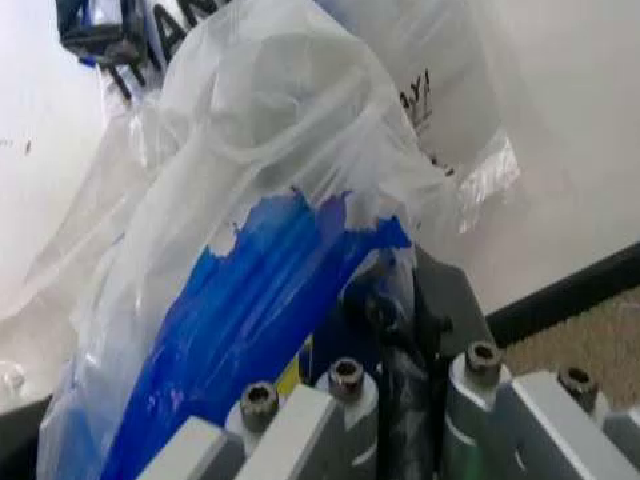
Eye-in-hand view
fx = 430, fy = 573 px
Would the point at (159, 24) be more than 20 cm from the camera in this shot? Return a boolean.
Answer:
True
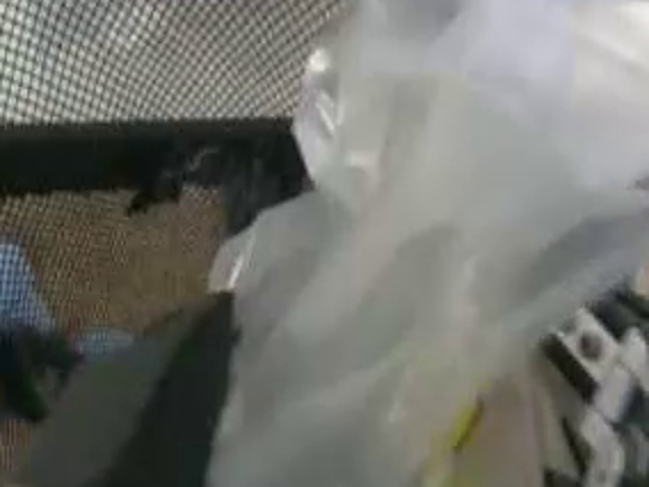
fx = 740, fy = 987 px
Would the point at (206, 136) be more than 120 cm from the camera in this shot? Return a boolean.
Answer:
False
